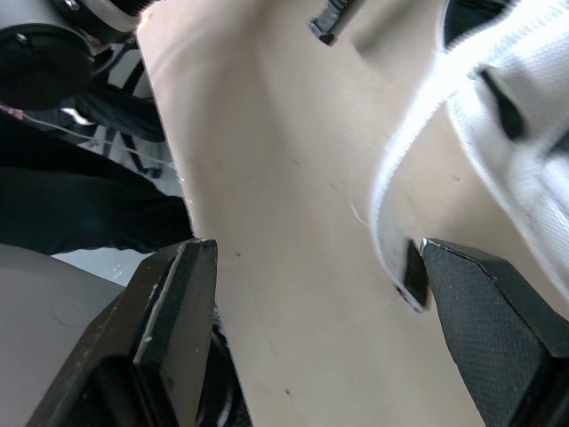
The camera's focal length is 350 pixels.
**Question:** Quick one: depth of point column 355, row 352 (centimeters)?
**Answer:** About 16.4 centimeters.

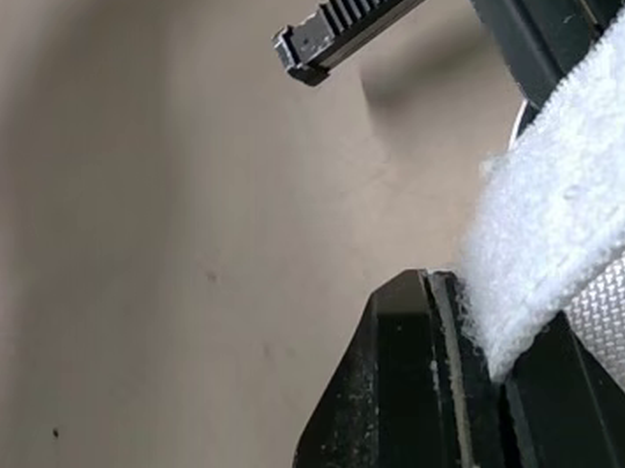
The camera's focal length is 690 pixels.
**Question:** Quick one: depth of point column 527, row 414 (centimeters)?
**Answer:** About 6.0 centimeters.

